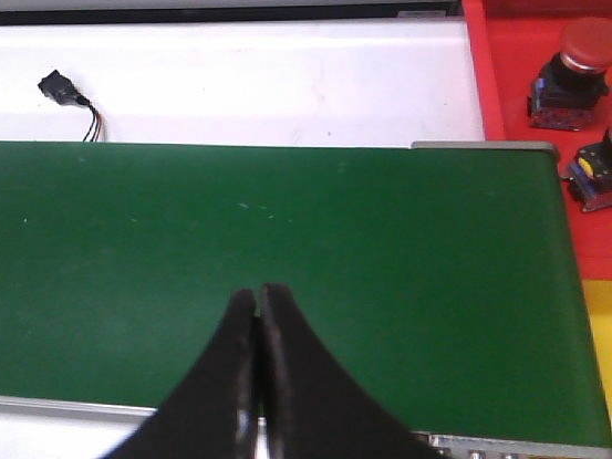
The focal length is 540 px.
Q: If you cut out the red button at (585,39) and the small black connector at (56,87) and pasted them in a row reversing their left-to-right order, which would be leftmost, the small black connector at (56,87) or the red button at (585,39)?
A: The red button
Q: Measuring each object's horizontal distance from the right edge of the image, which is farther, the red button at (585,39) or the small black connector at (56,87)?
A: The small black connector
